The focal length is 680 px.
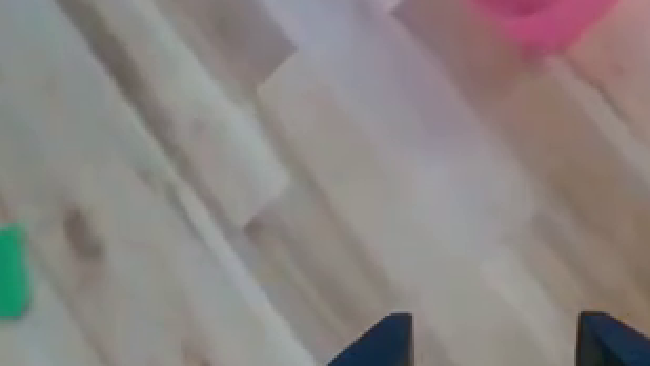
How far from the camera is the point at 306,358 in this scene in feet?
1.049

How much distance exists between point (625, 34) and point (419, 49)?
9.2 cm

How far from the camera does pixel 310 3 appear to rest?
0.342 meters

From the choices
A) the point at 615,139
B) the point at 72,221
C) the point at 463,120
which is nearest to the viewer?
the point at 615,139

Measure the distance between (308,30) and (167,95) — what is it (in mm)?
81

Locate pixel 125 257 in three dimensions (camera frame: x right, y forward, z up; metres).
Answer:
(-0.099, 0.364, -0.038)

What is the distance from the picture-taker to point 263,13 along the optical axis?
0.351 metres

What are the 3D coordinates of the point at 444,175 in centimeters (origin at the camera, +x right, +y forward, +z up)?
(5.5, 30.5, 0.3)

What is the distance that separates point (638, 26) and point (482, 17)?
0.069 m

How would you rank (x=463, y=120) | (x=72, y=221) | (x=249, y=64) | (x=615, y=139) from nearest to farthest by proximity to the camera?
1. (x=615, y=139)
2. (x=463, y=120)
3. (x=249, y=64)
4. (x=72, y=221)

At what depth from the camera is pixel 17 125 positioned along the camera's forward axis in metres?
0.401

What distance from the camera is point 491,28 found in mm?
306

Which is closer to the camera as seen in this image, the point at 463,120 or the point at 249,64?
the point at 463,120

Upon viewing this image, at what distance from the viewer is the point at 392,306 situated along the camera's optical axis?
307mm

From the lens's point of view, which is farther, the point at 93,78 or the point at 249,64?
the point at 93,78

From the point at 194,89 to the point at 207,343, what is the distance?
0.416 feet

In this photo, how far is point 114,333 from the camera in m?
0.361

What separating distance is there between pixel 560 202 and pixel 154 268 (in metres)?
0.202

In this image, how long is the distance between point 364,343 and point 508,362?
21.3cm

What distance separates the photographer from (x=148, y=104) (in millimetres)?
370

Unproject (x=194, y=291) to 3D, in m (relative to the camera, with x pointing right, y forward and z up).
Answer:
(-0.062, 0.347, -0.054)

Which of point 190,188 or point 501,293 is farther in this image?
point 190,188

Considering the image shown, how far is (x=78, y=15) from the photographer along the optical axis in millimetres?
394
